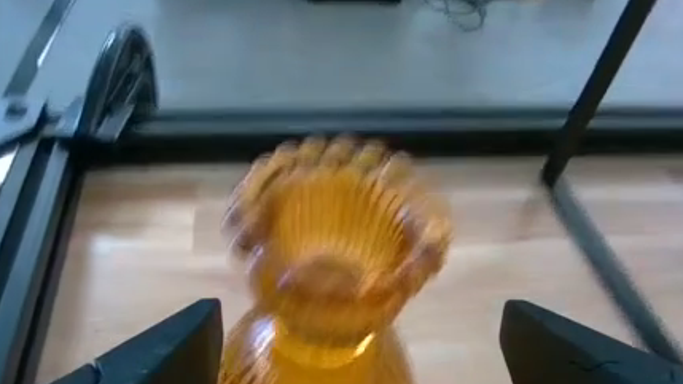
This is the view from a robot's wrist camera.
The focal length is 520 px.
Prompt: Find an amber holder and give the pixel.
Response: (322,322)

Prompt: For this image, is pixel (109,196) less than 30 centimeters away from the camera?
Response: yes

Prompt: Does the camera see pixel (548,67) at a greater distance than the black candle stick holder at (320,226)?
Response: I can't tell, because I don't see any black candle stick holder.

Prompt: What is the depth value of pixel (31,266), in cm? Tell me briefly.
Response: 15.2 centimeters, roughly.

